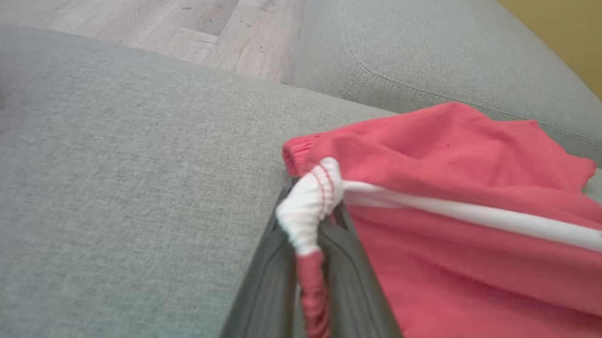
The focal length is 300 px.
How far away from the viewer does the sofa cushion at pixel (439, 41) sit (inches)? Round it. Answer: 18
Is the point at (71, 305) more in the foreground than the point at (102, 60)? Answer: yes
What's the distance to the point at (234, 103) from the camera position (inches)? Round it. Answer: 9
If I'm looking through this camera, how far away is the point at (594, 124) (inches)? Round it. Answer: 18
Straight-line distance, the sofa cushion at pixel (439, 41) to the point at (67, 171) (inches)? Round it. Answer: 19
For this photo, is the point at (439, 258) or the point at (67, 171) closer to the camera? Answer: point at (439, 258)
